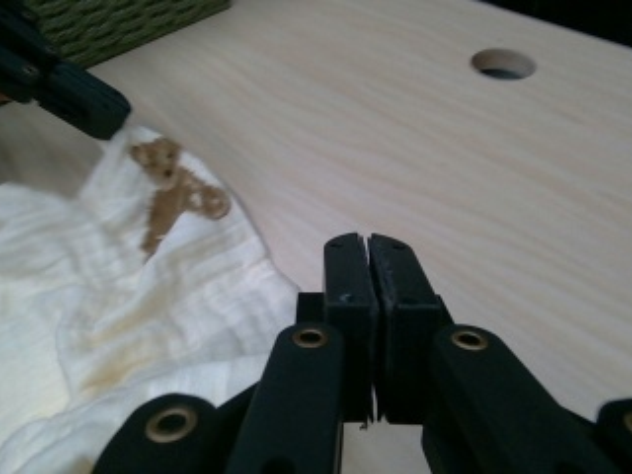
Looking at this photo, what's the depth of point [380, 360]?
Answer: about 3in
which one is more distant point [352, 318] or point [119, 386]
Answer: point [119, 386]
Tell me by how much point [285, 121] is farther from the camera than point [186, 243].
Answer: about 3in
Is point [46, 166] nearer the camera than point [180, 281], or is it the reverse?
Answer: point [180, 281]
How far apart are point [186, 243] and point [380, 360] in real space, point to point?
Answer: about 6in
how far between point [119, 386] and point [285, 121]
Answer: about 8in
